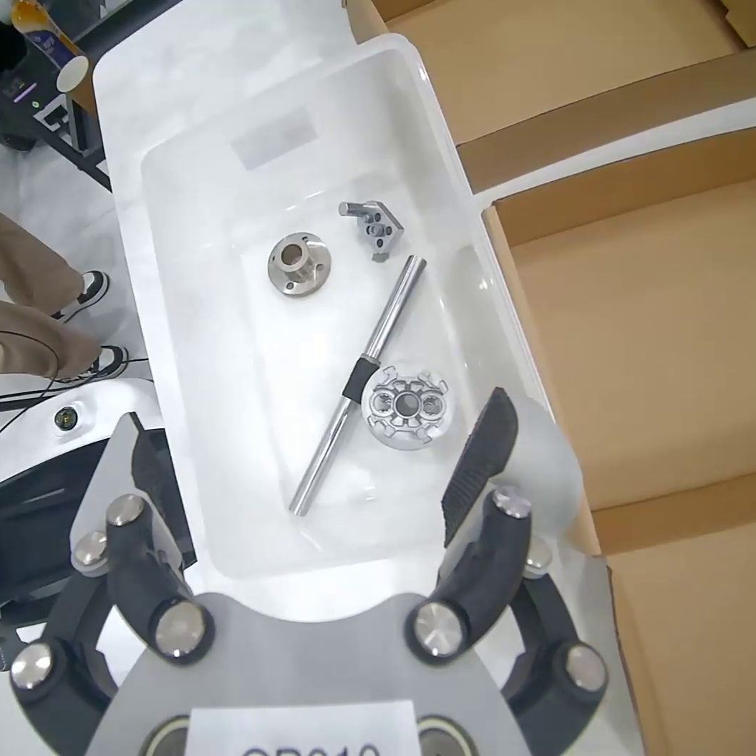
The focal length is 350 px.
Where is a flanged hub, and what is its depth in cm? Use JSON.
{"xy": [292, 265], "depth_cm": 29.5}
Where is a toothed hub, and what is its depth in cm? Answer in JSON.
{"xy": [408, 406], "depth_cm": 22.5}
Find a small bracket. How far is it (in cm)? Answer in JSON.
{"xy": [377, 229], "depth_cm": 27.8}
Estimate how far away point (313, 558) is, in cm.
27.3
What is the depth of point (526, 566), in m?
0.077
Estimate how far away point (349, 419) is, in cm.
28.0
